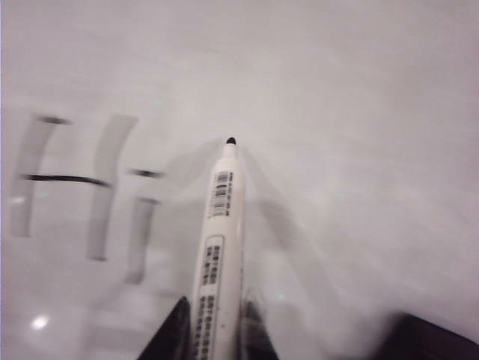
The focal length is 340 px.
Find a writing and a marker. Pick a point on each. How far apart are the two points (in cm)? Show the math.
Writing: pixel (82, 181), depth ≈ 19.6 cm
Marker: pixel (218, 247), depth ≈ 10.8 cm
Gap in the image plane ≈ 8.7 cm
Depth gap = 19.6 − 10.8 = 8.8 cm
Total distance = √(gap in the image plane² + depth gap²) = √(8.7² + 8.8²) = 12.4 cm
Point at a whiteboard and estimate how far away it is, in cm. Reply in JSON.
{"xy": [360, 150], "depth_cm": 16.7}
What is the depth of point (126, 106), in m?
0.179
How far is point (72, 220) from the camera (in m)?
0.206
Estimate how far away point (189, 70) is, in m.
0.168
